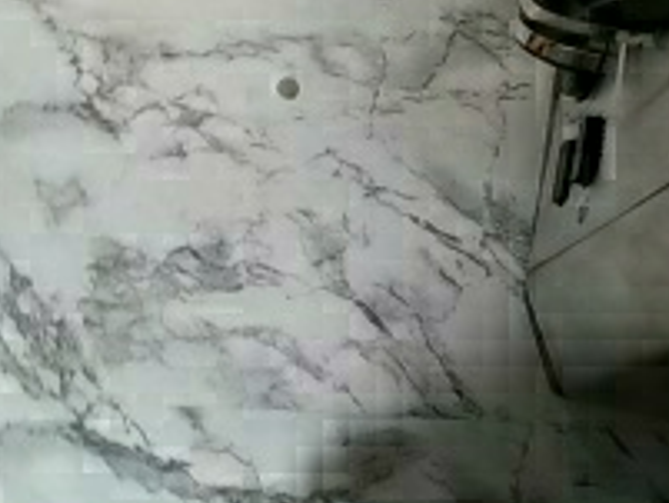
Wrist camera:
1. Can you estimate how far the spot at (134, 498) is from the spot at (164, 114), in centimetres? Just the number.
9.7
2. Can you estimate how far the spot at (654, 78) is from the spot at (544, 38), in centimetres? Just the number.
4.1
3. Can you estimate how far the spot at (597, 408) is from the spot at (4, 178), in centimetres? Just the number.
16.3
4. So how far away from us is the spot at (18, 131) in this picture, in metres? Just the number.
0.270
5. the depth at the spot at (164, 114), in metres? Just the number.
0.275
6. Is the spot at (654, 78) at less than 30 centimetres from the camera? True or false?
True
